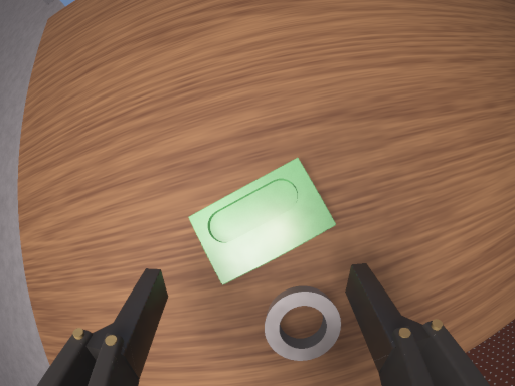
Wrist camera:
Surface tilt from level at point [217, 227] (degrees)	0 deg
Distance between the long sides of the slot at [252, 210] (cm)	2.3 cm
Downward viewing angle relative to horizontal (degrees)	80 deg
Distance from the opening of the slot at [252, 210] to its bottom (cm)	0.6 cm
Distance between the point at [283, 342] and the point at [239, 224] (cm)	8.8 cm
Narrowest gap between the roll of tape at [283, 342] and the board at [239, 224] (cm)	2.5 cm
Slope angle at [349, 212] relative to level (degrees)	0 deg
